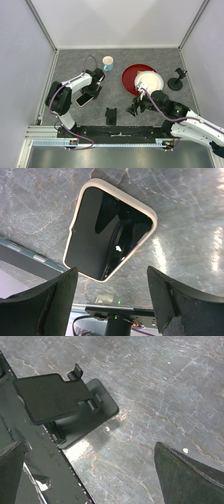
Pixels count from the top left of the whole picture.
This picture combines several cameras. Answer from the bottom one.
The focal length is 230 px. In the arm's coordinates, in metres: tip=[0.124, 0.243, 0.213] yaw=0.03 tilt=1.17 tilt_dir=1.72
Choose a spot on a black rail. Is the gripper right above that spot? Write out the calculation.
Black rail: at (52, 492)
Going straight down, the gripper lands at: (128, 468)
Gap right in the picture ≈ -0.120 m
Gap up in the picture ≈ -0.033 m
Picture right, in the arm's axes = (cos(yaw), sin(yaw)) = (cos(0.03), sin(0.03)) = (1.000, 0.030)
Picture up, in the arm's axes = (-sin(yaw), cos(yaw)) = (-0.030, 1.000)
Move = gap right * picture right + gap up * picture up = -0.120 * (1.000, 0.030) + (-0.033) * (-0.030, 1.000) = (-0.119, -0.037) m
Goal = tip + move = (0.124, 0.243) + (-0.119, -0.037) = (0.005, 0.206) m
Distance to move = sqrt((-0.119)^2 + (-0.037)^2) = 0.125 m
Lined up (within 0.02 m)? 0.125 >= 0.02, so no
